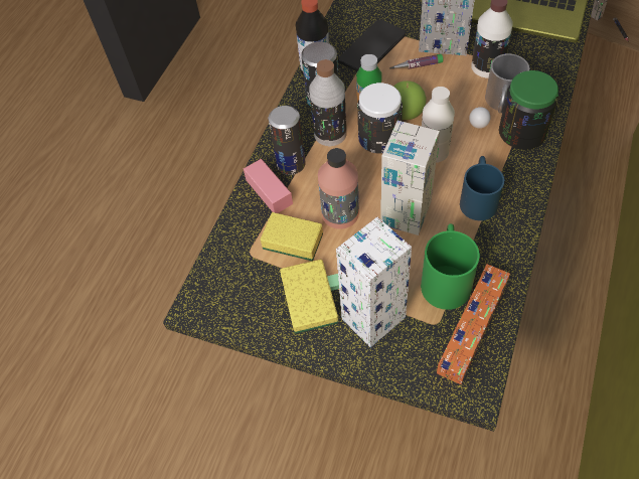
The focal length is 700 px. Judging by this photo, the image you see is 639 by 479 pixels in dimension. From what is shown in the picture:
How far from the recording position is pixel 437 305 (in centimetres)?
111.9

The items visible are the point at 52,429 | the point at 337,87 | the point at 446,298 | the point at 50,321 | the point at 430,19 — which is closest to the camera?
the point at 446,298

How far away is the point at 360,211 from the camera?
1.24m

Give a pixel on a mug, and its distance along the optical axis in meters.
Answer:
[481, 183], 1.225 meters

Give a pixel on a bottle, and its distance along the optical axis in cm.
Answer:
[491, 36], 130.7 cm

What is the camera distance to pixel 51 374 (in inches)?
75.32

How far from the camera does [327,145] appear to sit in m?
1.32

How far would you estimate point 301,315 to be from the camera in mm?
1107

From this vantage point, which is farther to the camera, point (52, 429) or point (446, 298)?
point (52, 429)

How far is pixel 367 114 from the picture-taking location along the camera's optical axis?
1.23m

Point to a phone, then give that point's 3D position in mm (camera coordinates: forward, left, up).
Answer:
(372, 43), at (1455, -111, 409)

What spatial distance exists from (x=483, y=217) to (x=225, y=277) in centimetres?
45.4

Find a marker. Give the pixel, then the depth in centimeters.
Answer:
(420,61), 140.7 centimeters

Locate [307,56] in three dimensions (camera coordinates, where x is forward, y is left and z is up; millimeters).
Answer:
(1282, 22, 334)

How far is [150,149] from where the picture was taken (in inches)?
91.45

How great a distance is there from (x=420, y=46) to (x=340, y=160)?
0.47 m

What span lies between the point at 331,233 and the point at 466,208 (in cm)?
23.8

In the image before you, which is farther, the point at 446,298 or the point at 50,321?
the point at 50,321

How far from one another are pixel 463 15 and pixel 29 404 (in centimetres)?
145.1

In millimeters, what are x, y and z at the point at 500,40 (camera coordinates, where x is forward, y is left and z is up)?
(1314, -345, 378)

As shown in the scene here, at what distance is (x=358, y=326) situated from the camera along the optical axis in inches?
42.41
